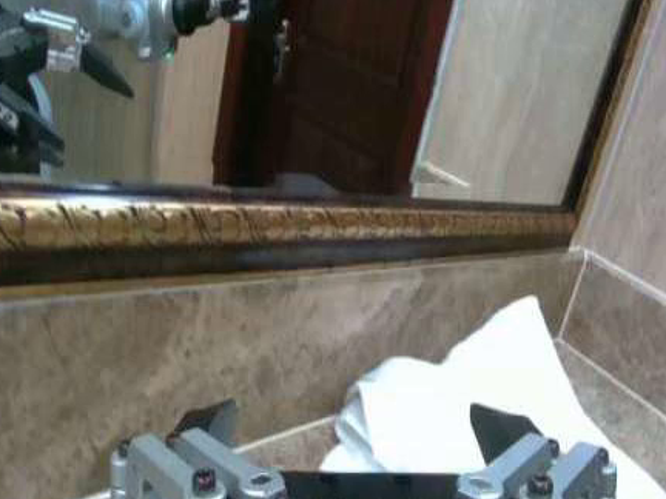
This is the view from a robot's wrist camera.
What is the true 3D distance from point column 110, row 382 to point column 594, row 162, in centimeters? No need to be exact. 62 cm.
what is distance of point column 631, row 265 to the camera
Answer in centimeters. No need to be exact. 74 cm.
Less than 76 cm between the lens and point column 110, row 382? Yes.
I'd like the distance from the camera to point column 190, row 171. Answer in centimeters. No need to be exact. 161 cm.
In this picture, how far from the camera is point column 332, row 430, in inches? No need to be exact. 18 in.
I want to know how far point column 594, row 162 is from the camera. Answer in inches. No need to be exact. 26 in.
